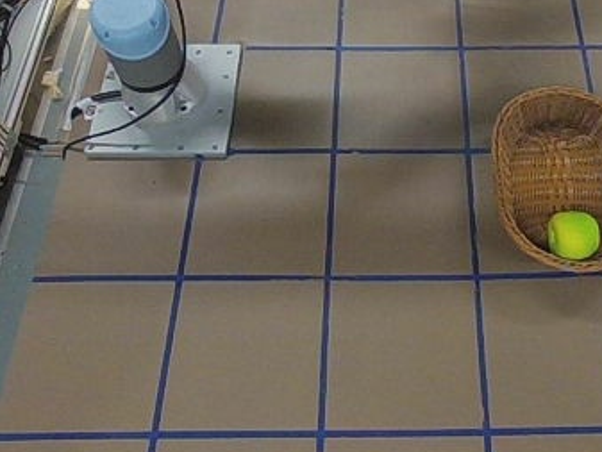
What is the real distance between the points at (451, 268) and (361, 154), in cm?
26.7
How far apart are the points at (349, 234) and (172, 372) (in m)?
0.343
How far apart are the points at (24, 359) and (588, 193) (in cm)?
93.2
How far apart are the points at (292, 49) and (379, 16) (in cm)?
19.1
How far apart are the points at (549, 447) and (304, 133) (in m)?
0.659
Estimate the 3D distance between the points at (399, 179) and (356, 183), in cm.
7.5
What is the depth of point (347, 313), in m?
1.032
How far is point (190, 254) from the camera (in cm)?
108.6
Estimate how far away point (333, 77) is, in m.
1.264
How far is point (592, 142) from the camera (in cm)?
116.4
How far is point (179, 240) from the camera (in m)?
1.097
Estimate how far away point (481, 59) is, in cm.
128.3
